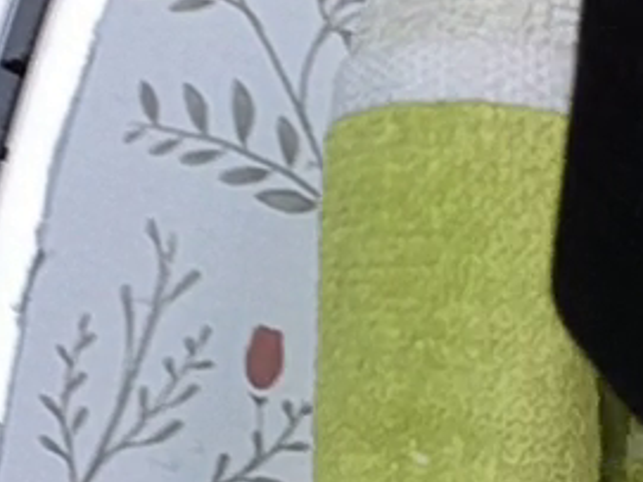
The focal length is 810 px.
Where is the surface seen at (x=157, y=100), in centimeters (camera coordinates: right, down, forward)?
(-2.4, -2.0, 11.4)

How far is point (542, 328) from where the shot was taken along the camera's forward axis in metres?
0.074

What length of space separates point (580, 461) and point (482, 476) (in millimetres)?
11

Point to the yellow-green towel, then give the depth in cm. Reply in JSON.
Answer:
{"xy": [447, 416], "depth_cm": 7.4}

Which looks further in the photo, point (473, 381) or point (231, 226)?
point (231, 226)

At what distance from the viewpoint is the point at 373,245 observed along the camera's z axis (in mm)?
78

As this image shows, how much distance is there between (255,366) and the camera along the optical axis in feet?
0.357

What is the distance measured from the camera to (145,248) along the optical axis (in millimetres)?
112

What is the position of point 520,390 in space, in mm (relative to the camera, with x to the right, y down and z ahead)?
(19, 14, 73)

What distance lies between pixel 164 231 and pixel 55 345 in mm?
23

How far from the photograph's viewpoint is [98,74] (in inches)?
4.53

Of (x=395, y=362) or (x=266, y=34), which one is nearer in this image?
(x=395, y=362)

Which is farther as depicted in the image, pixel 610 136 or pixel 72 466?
pixel 72 466

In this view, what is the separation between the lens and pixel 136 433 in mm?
110

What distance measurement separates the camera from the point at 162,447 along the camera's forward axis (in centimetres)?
10.9

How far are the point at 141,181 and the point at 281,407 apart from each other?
37mm

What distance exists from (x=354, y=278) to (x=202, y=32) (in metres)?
0.052

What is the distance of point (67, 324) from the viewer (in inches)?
4.42
